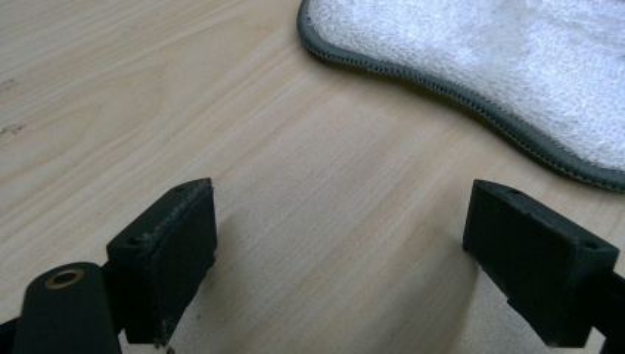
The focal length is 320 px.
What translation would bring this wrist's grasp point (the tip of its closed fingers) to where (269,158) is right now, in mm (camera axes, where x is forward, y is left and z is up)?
(6, 26, 14)

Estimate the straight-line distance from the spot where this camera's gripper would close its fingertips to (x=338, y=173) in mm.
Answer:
9

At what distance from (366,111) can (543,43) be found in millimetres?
74

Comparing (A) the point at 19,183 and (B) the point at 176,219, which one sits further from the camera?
(A) the point at 19,183

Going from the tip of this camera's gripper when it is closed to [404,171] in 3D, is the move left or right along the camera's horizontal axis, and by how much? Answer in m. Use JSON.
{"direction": "right", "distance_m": 0.024}

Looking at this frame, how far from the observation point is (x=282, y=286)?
9.9 cm

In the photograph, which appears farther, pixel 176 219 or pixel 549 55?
pixel 549 55

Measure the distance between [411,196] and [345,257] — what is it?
1.27 inches

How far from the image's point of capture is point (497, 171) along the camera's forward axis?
0.117m

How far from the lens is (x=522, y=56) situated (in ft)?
0.399

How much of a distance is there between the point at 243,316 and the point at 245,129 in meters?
0.068

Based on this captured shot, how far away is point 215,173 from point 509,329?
0.106 meters

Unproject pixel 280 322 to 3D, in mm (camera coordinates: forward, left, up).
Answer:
(94, 9, -43)

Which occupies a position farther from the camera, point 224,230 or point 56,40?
point 56,40

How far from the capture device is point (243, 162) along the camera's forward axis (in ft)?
0.388

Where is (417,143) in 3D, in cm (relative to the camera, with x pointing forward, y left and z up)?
(12.3, -4.0, 1.3)

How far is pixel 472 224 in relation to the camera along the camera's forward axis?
0.288 ft

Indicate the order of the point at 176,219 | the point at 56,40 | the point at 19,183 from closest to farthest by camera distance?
the point at 176,219 → the point at 19,183 → the point at 56,40

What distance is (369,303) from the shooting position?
0.097 meters

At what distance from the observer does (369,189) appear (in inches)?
4.49

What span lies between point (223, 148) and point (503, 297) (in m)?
0.107

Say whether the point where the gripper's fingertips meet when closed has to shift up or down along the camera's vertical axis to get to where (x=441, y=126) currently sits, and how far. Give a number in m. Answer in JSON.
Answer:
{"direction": "up", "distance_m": 0.028}

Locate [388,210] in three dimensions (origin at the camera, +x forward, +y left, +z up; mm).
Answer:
(110, -26, -11)

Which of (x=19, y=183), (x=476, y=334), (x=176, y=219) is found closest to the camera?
(x=176, y=219)

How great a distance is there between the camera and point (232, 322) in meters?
0.094

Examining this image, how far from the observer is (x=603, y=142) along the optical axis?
0.108 m

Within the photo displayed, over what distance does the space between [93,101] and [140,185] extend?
4.9 centimetres
